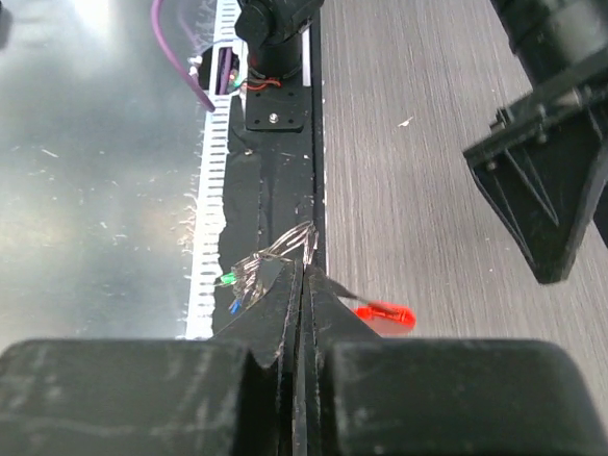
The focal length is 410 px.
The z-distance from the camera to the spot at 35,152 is 18.8 inches.
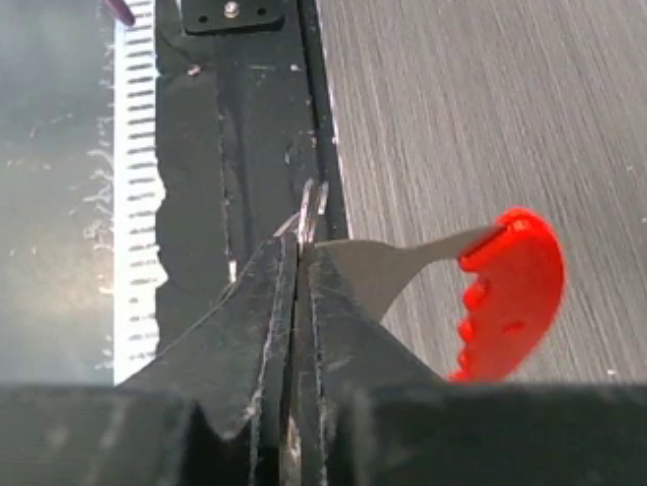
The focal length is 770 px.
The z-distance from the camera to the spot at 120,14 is 20.3 inches.
